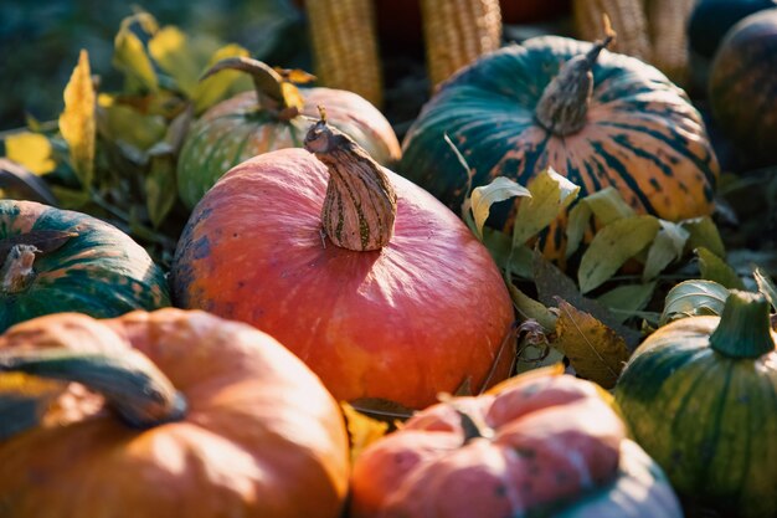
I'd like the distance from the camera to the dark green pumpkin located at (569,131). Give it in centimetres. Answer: 90.3
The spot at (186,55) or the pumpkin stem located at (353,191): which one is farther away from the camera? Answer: spot at (186,55)
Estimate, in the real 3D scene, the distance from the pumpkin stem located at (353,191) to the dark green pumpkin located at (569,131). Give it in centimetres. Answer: 19.4
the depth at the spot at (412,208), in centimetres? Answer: 81.6
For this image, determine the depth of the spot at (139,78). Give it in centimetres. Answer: 112.6
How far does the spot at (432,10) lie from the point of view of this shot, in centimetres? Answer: 114.8
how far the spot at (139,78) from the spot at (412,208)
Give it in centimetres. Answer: 38.2
